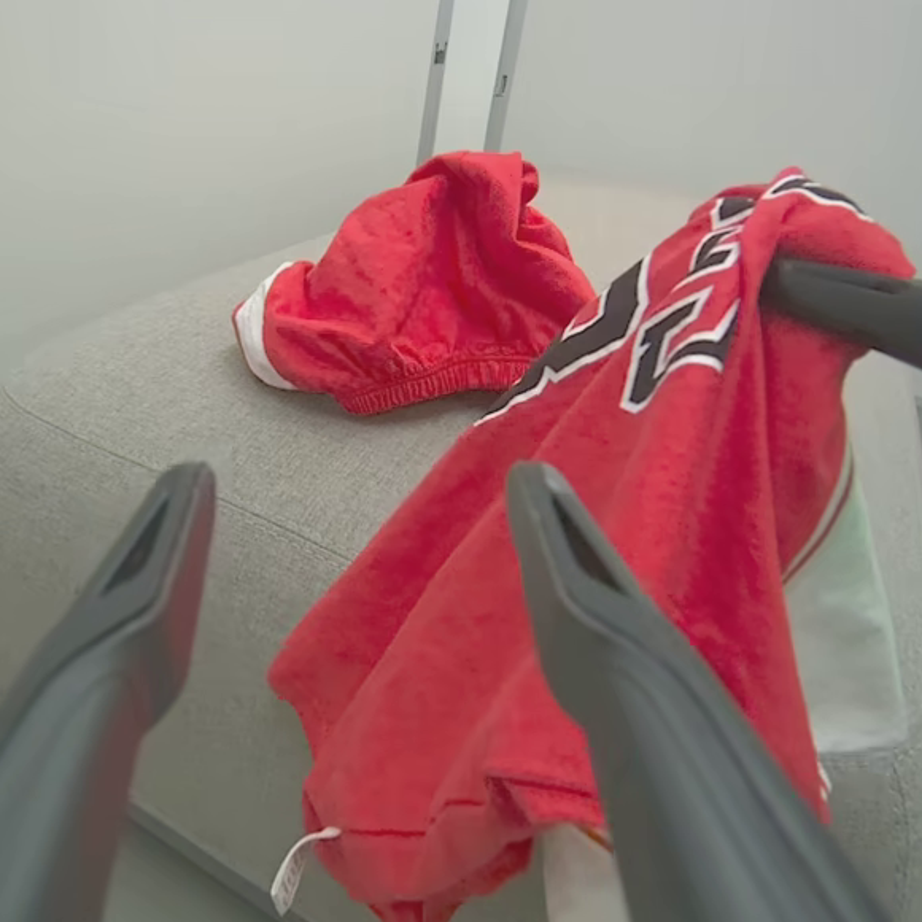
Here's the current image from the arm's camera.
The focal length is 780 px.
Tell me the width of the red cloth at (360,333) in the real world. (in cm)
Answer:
11.3 centimeters
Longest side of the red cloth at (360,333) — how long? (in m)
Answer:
0.174 meters
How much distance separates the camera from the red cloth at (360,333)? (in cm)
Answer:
38.6 centimeters
